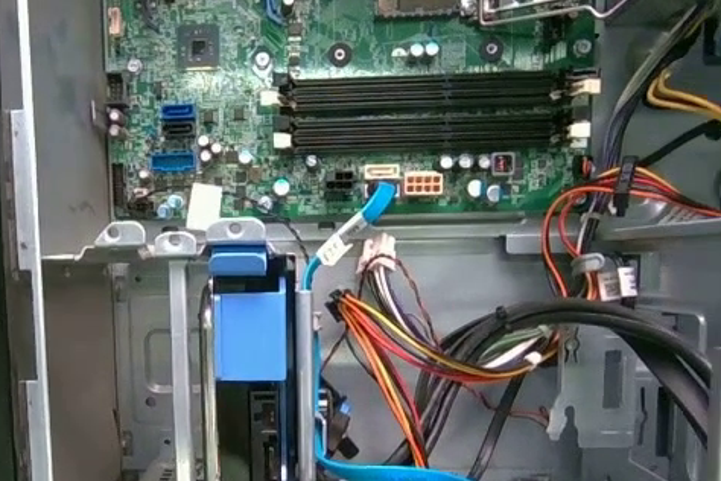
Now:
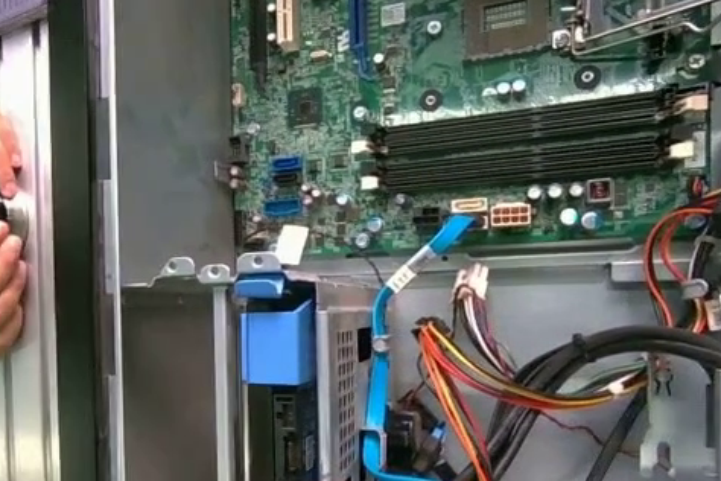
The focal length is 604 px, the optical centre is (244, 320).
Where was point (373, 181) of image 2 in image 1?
[286, 139]
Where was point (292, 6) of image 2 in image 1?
out of view
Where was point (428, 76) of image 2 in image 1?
[337, 28]
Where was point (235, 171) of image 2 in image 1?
[115, 115]
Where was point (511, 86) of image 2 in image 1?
[425, 48]
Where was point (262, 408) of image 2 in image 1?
[236, 409]
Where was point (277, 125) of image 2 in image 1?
[164, 64]
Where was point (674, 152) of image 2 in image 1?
[573, 132]
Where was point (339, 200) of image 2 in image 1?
[242, 158]
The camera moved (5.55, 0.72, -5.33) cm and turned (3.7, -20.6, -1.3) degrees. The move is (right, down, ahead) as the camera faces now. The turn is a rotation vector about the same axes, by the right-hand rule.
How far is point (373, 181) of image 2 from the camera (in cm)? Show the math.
Match in image 1: (286, 139)
Lens distortion: small
Corrected for the turn = (286, 139) rotated by (-3.7, 20.6, 1.3) degrees = (521, 169)
Parallax in x = 521 - 373 = 148 px
Pixels from centre = 521 - 244 = 277 px
Depth = (focal length * move right - pixels from centre * move ahead) / parallax = (604 * 5.55 - 277 * (-5.33)) / 148 = (3352.2 - (-1476.41)) / 148 = 4828.61 / 148 = 32.6 cm
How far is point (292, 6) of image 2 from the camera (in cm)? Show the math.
Match in image 1: out of view, so can't triangulate
Depth ≈ 35.1 cm
